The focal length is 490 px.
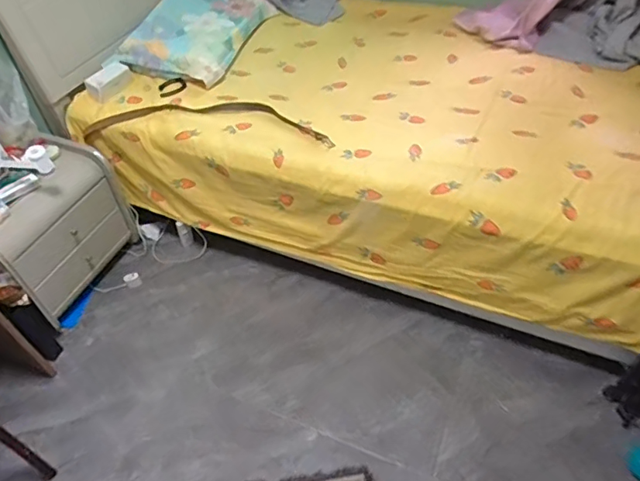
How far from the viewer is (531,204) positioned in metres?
1.31

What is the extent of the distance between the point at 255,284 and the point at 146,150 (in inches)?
22.83

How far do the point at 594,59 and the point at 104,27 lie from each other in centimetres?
173.7

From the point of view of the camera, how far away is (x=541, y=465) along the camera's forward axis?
4.425 ft

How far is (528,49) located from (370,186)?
2.676 ft

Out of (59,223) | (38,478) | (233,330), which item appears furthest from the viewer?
(233,330)

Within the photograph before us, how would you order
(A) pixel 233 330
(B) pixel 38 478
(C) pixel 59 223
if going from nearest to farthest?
(B) pixel 38 478, (C) pixel 59 223, (A) pixel 233 330

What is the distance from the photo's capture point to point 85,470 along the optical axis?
52.32 inches

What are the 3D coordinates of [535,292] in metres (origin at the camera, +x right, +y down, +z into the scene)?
(0.590, 0.141, 1.346)

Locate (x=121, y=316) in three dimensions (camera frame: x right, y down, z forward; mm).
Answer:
(-673, 256, 1661)

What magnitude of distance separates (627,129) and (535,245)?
1.730 feet

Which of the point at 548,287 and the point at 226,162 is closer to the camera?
the point at 548,287

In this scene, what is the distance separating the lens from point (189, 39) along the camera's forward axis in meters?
1.73

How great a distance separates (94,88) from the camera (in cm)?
163.0

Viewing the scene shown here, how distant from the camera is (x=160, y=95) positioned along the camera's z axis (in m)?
1.69

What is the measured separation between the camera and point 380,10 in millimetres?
2034

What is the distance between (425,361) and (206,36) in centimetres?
133.3

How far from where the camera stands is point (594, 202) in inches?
50.93

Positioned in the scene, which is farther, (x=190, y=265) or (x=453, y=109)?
(x=190, y=265)

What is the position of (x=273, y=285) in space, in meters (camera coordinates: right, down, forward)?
(-0.167, 0.159, 1.747)

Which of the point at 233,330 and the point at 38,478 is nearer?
the point at 38,478

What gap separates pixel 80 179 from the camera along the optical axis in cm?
149.8

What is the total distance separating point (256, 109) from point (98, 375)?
3.209 ft
